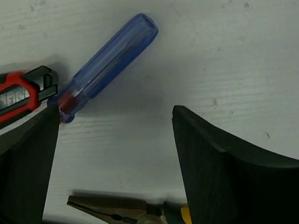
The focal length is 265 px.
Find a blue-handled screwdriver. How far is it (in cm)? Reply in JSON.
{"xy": [108, 66], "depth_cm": 15.6}
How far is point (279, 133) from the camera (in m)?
0.17
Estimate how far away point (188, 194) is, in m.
0.12
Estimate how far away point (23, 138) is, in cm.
9.8
